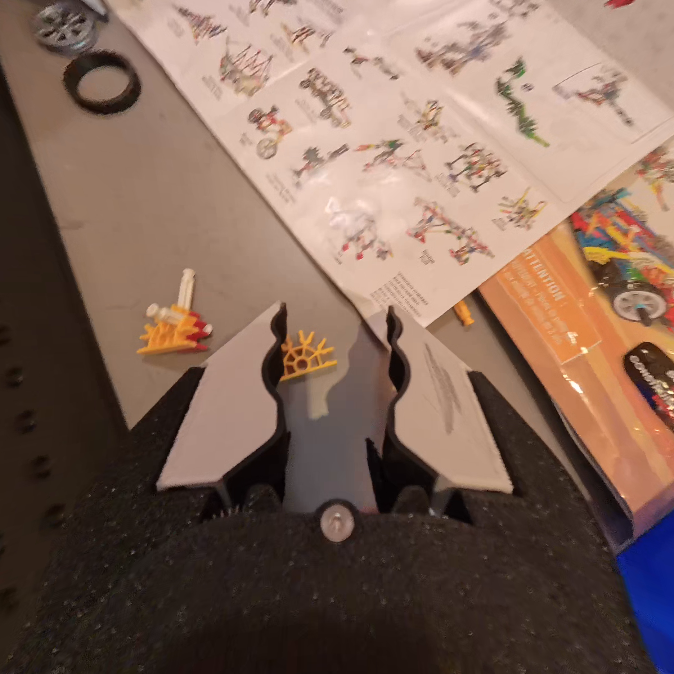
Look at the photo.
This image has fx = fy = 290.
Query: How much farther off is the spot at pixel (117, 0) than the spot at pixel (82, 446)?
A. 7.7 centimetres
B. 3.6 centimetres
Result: A
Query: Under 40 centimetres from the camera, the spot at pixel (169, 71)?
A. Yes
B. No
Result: A
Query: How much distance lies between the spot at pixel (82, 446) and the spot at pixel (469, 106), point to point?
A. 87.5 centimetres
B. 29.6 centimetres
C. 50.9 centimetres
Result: B
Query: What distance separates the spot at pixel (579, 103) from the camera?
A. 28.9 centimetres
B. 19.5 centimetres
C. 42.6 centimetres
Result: B
